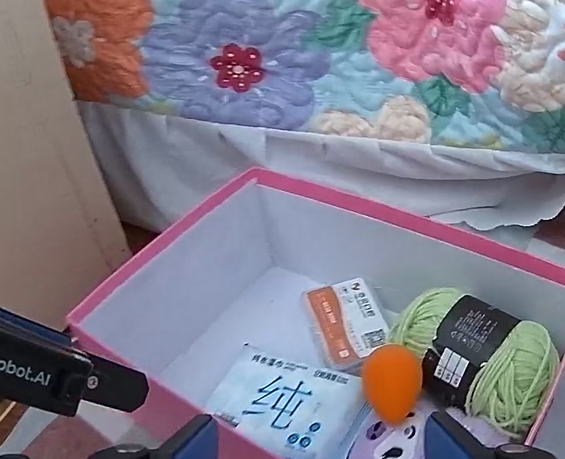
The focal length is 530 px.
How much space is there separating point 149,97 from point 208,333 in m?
0.227

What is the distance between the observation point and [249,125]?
488mm

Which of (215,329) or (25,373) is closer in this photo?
(25,373)

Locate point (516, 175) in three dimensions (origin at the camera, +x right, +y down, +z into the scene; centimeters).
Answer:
(20.0, -5.1, 43.6)

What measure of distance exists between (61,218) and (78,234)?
0.027 metres

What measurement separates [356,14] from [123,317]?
0.311m

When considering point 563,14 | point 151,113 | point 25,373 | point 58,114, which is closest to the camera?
point 25,373

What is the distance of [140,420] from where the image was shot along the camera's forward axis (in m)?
0.384

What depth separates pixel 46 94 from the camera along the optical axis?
418 millimetres

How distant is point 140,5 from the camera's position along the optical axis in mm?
435

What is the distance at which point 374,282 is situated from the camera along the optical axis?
17.19 inches

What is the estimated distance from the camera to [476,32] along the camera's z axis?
0.361 meters

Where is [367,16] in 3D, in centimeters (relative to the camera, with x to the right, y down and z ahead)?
(6.9, -18.5, 43.5)

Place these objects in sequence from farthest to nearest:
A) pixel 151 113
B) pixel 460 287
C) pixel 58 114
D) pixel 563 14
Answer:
1. pixel 151 113
2. pixel 58 114
3. pixel 460 287
4. pixel 563 14

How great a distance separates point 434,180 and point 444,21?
0.145m

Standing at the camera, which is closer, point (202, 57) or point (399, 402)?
point (399, 402)

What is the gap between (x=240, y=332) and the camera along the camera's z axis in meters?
0.454

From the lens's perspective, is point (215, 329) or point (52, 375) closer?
point (52, 375)

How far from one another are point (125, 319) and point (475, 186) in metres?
0.315

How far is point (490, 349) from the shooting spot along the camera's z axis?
12.47 inches

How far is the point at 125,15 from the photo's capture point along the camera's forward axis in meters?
0.444

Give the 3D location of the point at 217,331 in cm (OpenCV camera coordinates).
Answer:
(-5.7, 8.6, 45.8)

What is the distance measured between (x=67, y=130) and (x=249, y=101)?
0.163m
